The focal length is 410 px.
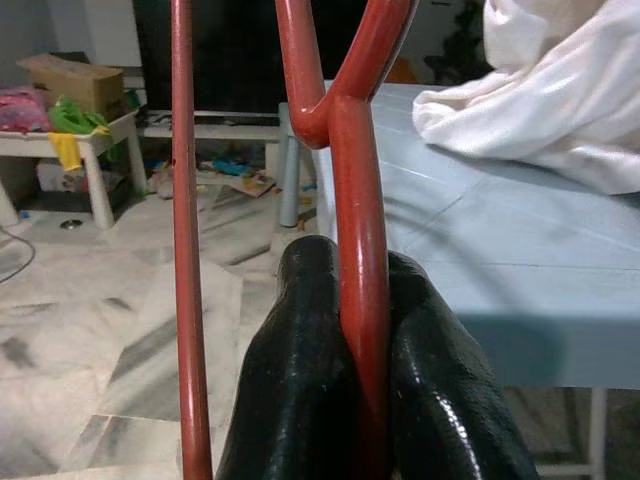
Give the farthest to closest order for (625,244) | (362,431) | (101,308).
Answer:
(101,308), (625,244), (362,431)

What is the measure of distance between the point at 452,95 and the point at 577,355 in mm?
259

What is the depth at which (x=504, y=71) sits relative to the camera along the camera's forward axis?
0.993 ft

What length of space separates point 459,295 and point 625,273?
8.9 centimetres

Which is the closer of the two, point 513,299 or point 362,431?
point 362,431

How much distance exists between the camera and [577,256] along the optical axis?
19.3cm

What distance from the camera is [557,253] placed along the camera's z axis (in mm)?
195

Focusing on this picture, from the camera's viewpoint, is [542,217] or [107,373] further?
[107,373]

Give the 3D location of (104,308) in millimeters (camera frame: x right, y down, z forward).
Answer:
(-653, 201, 1208)

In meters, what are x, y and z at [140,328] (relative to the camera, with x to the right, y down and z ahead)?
(-0.517, 0.247, 1.145)

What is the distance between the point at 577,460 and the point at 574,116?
3.022 ft

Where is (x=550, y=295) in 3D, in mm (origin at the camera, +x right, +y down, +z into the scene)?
(92, 22, 164)

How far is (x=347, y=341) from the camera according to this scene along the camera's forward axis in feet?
0.20

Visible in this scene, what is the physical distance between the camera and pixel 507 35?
0.947 feet

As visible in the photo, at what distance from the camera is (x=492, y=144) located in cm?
29.3

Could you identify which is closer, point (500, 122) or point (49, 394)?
point (500, 122)

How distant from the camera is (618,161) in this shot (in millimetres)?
243

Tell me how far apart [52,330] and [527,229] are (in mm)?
1278

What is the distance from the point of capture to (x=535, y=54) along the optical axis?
0.28 meters

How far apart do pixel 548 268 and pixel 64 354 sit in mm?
1199

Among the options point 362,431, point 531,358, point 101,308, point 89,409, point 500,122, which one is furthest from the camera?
point 101,308

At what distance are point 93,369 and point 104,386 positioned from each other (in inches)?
2.74

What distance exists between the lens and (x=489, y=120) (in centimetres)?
29.6
